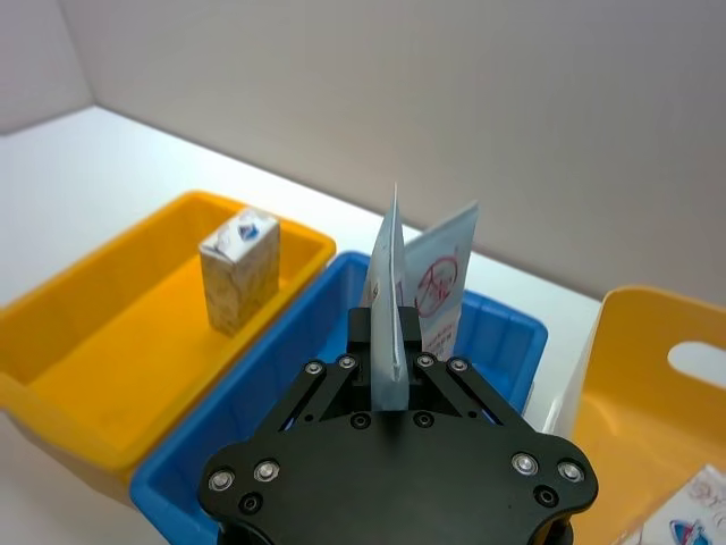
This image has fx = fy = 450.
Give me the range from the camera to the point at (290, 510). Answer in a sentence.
The camera is 4.2 inches from the point at (290, 510).
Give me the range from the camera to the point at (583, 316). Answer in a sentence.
The camera is 17.4 inches from the point at (583, 316).
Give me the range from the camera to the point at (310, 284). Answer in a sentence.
The camera is 14.4 inches from the point at (310, 284).
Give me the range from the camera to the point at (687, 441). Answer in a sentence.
The camera is 12.9 inches from the point at (687, 441).
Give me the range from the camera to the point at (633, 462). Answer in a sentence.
The camera is 12.6 inches from the point at (633, 462).
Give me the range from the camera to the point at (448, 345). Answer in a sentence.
The camera is 11.3 inches from the point at (448, 345).
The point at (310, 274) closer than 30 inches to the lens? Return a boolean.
True
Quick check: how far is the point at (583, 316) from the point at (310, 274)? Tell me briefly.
roughly 10.8 inches
